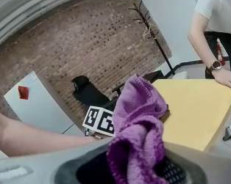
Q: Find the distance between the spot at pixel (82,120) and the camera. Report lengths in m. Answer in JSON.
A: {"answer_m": 2.06}
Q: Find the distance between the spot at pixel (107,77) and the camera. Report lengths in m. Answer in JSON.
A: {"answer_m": 2.13}
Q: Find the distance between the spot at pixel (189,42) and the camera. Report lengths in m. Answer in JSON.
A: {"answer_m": 1.91}
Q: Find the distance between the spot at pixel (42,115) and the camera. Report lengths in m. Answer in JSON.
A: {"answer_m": 1.30}
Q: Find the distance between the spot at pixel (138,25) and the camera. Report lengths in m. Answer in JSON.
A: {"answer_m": 2.21}
